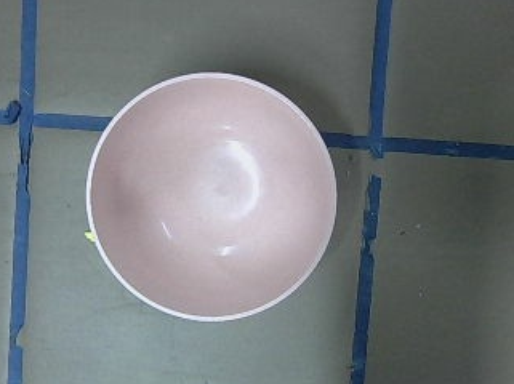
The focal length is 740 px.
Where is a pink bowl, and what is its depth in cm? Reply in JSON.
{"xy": [213, 181], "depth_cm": 50.3}
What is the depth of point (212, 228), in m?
0.505
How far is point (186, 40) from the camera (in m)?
0.501
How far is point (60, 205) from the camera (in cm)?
51.1
